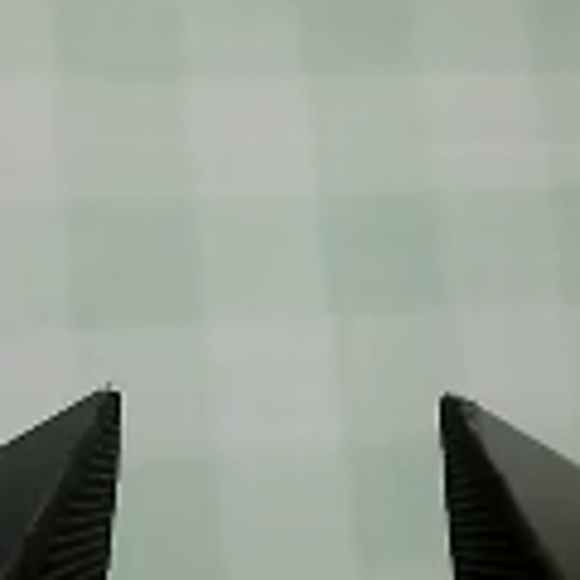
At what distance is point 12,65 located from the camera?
34.4 cm

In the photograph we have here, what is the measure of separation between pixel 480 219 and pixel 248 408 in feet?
0.315

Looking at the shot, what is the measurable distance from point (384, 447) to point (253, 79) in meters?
0.120

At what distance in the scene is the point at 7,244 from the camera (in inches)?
13.28

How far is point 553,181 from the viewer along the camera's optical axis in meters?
0.376

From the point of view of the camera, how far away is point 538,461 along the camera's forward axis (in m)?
0.102

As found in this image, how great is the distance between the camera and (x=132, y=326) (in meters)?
0.341

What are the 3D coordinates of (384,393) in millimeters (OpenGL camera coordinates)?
(29, -32, -354)

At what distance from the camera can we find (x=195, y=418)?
13.42 inches

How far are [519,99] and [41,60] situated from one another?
0.153 metres

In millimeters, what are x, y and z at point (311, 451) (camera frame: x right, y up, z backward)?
(6, -48, -346)

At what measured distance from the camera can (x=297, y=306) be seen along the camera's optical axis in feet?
1.156

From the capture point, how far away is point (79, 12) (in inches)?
13.80

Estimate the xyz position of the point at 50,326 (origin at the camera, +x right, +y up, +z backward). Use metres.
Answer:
(-0.069, -0.010, -0.336)

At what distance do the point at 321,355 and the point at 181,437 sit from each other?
0.049 metres

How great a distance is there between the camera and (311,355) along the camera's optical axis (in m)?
0.351

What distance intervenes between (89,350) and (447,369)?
109mm

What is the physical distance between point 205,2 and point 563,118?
0.402 ft
